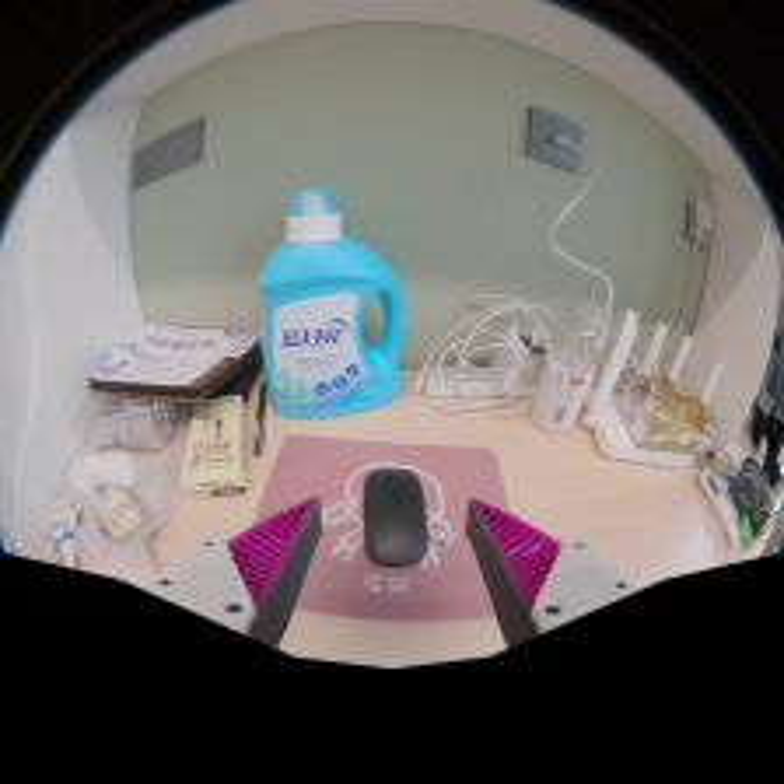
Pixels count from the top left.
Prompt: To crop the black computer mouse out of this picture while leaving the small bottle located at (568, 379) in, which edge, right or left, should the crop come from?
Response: left

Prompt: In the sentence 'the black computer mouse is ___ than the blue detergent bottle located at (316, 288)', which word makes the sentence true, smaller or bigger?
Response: smaller

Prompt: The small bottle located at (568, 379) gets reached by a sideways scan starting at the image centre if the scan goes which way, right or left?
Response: right

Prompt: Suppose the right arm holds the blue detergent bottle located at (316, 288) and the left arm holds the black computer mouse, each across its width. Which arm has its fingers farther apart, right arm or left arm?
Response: right arm

